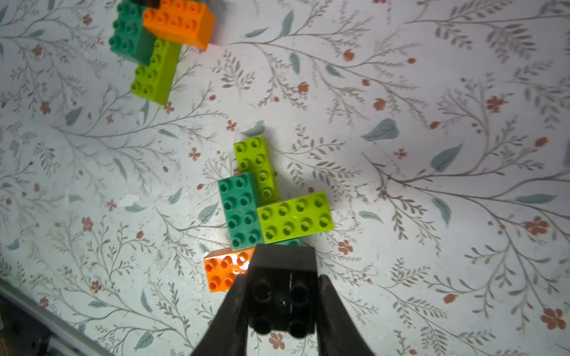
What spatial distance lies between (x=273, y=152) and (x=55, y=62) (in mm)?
332

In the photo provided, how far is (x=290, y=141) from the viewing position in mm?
216

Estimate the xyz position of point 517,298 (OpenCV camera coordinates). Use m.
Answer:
(0.211, 0.105, 0.179)

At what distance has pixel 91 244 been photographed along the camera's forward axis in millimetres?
265

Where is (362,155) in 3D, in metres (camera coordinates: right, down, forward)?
(0.081, -0.018, 0.202)

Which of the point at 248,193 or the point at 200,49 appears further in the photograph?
the point at 200,49

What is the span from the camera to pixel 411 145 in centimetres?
19.4

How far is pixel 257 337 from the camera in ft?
0.737

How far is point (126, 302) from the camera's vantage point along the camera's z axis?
0.839ft

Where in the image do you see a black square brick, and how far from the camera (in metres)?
(282, 303), 0.088 metres

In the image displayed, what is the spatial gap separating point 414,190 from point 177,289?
28.5 centimetres

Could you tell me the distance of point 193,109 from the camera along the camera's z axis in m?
0.237

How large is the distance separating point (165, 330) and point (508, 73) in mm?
444

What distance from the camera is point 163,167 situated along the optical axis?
9.64 inches

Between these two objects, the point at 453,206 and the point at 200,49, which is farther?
the point at 200,49

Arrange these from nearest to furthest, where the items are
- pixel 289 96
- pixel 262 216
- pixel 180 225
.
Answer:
pixel 262 216 < pixel 289 96 < pixel 180 225

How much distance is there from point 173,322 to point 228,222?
16.4 centimetres

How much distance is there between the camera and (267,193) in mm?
199
